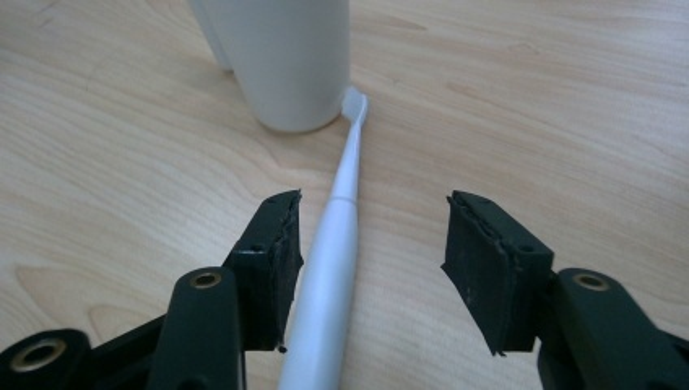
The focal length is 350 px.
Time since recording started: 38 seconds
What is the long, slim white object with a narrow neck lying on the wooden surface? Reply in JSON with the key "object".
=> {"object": "electric toothbrush"}
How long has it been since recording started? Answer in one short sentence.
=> It has been 38 seconds since recording started.
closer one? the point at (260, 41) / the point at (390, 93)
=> point at (260, 41)
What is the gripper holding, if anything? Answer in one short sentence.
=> The gripper is open and isn't holding anything.
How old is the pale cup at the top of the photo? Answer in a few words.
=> Can't tell from the photo.
